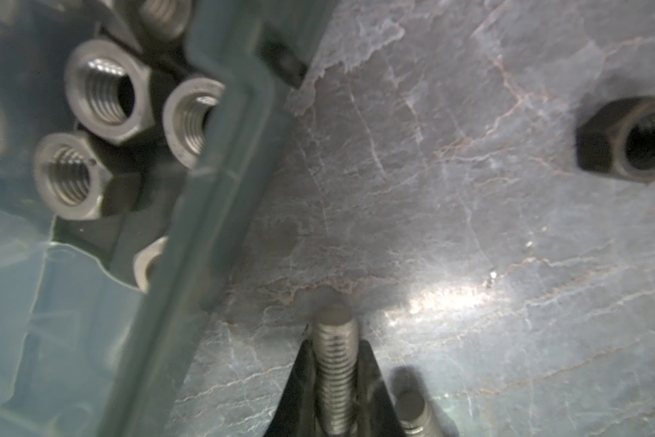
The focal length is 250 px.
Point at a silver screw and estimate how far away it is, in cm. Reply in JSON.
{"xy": [332, 414], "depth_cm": 6.2}
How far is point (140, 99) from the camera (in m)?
0.068
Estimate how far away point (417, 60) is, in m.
0.077
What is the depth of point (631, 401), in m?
0.103
